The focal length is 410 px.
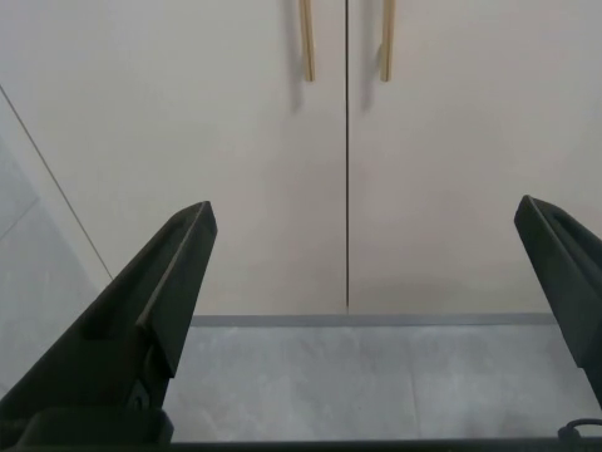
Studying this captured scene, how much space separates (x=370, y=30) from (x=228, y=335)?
0.597 meters

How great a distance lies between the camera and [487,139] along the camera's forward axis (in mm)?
452

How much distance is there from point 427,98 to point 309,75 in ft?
0.412

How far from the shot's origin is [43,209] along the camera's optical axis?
0.592 metres

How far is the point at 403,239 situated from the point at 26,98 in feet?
1.538

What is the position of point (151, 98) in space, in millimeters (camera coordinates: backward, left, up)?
(-448, 157, 135)

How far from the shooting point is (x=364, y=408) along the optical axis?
0.678m

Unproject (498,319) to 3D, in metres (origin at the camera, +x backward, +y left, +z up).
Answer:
(-0.743, -0.375, -0.177)

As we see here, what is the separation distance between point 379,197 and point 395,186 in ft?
0.084

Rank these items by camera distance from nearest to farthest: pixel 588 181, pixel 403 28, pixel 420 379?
pixel 403 28 < pixel 588 181 < pixel 420 379

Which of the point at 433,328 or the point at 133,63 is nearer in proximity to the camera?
the point at 133,63

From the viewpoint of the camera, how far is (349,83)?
1.369 feet

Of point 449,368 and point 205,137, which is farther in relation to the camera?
point 449,368

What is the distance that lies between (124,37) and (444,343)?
0.675 meters

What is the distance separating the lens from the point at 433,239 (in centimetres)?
55.7

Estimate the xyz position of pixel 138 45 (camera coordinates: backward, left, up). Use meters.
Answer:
(-0.410, 0.155, 0.174)

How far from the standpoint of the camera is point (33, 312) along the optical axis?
0.567 meters

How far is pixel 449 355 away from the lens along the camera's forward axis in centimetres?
72.2

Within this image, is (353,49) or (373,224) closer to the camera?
(353,49)

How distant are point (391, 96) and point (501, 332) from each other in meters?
0.547

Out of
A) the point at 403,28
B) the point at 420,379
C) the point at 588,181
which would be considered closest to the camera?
the point at 403,28

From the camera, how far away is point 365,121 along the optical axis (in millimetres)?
444

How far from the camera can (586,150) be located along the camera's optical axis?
17.90 inches
